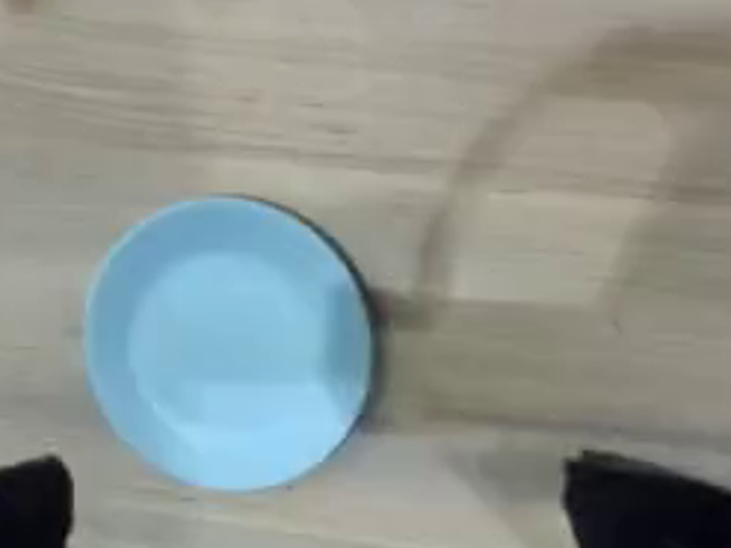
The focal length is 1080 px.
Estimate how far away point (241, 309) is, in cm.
41.6
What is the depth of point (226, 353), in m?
0.42
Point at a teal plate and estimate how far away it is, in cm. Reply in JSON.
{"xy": [229, 321], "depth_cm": 41.8}
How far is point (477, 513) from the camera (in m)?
0.42
